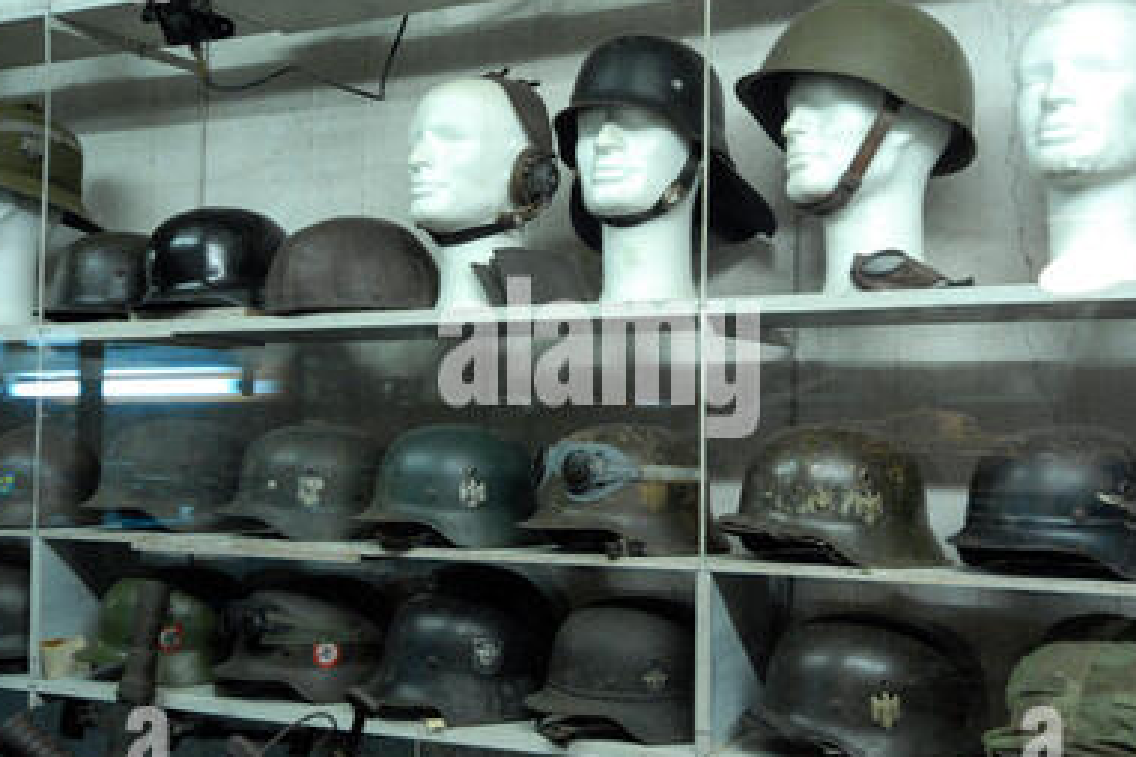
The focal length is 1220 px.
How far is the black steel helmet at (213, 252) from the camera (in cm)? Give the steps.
Endpoints: (146, 246), (280, 246)
Real span ≈ 34.7 cm
Apparent span = 280 − 146 = 134 px
Distance from the camera = focal length × real span ÷ apparent span = 1220 × 34.7 ÷ 134 = 315.9 cm
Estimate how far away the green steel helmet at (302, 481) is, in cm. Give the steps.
Endpoints: (237, 481), (373, 481)
Real span ≈ 32.9 cm
Apparent span = 373 − 237 = 136 px
Distance from the camera = focal length × real span ÷ apparent span = 1220 × 32.9 ÷ 136 = 295.1 cm
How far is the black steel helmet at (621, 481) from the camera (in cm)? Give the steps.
Endpoints: (521, 524), (698, 524)
Real span ≈ 37.6 cm
Apparent span = 698 − 521 = 177 px
Distance from the camera = focal length × real span ÷ apparent span = 1220 × 37.6 ÷ 177 = 259.2 cm
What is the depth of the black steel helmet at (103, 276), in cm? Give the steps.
Endpoints: (46, 277), (145, 277)
Real span ≈ 26.8 cm
Apparent span = 145 − 46 = 99 px
Distance from the camera = focal length × real span ÷ apparent span = 1220 × 26.8 ÷ 99 = 330.3 cm
